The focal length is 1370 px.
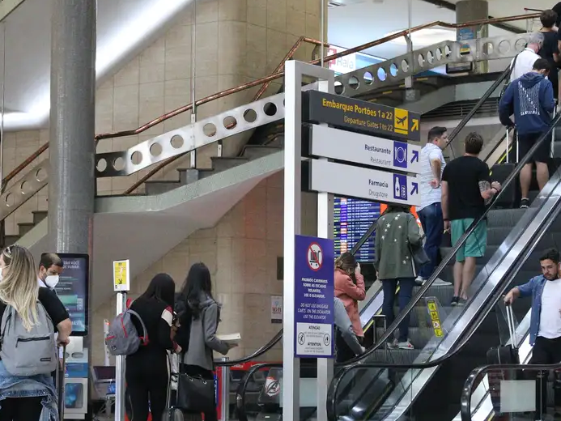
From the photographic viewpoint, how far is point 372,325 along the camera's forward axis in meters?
12.7

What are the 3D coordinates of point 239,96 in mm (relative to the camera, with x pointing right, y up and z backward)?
(-605, 1665, -20088)

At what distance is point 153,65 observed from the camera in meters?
21.1

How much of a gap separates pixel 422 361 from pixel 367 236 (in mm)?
3028

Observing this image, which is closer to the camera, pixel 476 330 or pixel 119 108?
pixel 476 330

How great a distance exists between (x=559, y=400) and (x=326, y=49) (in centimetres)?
1224

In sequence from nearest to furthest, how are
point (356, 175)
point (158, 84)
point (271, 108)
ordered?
point (356, 175) < point (271, 108) < point (158, 84)

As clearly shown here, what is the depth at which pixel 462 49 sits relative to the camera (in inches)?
801

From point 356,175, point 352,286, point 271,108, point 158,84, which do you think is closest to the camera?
point 356,175

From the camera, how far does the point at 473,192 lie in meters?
12.3

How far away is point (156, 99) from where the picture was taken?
824 inches

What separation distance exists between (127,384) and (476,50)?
461 inches

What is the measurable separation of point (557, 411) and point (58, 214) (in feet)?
30.9

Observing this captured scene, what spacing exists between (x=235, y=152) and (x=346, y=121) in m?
9.76

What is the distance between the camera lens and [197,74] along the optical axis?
20419 millimetres

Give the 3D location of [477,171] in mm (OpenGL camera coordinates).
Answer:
(1751, 350, -12261)

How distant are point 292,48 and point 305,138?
11.3 m

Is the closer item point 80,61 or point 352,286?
point 352,286

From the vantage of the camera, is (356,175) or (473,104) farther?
(473,104)

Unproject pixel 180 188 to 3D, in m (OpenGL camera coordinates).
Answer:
(-1.32, 0.29, -18.14)

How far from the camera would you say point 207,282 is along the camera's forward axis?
9.94m

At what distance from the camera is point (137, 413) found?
9.81m

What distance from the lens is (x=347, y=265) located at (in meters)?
12.0
